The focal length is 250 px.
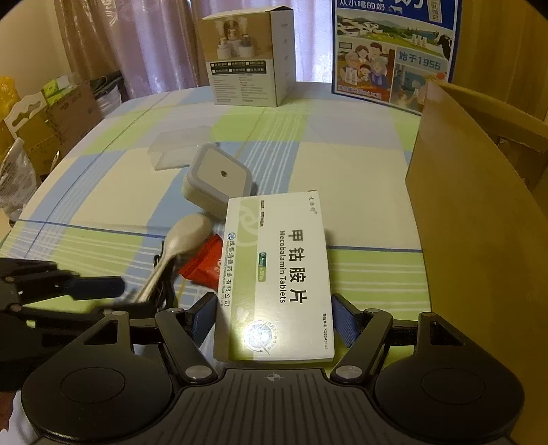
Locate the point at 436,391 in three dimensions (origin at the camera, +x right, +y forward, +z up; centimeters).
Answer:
(3.9, 4.3, -3.7)

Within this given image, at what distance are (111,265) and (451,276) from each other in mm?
296

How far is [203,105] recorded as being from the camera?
44.3 centimetres

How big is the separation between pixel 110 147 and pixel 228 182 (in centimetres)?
32.9

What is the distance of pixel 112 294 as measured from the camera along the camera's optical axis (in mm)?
176

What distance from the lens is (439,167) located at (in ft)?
0.542

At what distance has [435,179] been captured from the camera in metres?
0.176

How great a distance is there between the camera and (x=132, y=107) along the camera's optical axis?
50.8cm

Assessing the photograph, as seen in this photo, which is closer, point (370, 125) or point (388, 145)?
point (388, 145)

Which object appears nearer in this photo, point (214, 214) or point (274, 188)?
point (214, 214)

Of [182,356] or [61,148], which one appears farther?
[61,148]

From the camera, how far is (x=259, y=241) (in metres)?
0.151

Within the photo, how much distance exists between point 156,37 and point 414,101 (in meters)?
1.370

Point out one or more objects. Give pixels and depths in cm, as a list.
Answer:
- white medicine box [277, 274]: 13.8 cm
- brown cardboard container [480, 223]: 10.8 cm

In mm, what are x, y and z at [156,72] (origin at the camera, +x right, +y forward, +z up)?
(-675, 1145, 949)

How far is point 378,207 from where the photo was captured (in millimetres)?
243

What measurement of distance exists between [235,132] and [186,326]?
0.322 metres

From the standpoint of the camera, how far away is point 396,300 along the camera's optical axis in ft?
0.590
